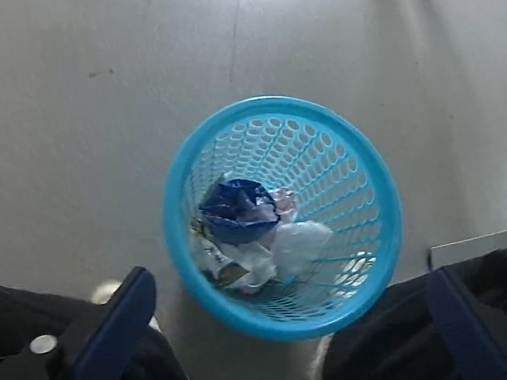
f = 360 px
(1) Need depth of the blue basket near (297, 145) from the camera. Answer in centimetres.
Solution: about 47.7 cm
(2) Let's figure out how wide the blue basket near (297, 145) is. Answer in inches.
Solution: about 10.2 in
